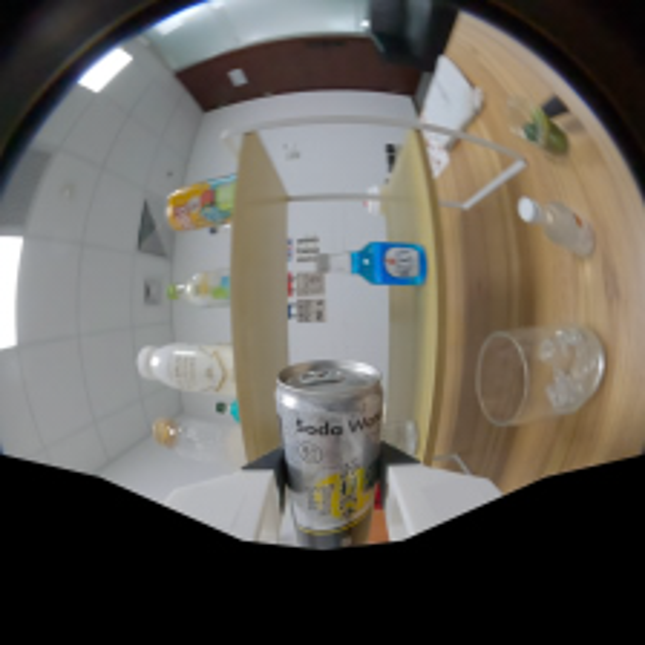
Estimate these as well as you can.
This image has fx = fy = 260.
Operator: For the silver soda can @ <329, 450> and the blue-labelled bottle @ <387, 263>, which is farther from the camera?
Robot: the blue-labelled bottle
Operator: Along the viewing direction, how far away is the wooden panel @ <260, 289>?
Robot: 25.0 cm
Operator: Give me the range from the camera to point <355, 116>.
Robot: 17.6 cm
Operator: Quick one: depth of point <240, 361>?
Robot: 20.4 cm
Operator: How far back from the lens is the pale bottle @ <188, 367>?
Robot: 22.5 cm
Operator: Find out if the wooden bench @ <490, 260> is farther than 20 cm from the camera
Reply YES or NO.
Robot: YES
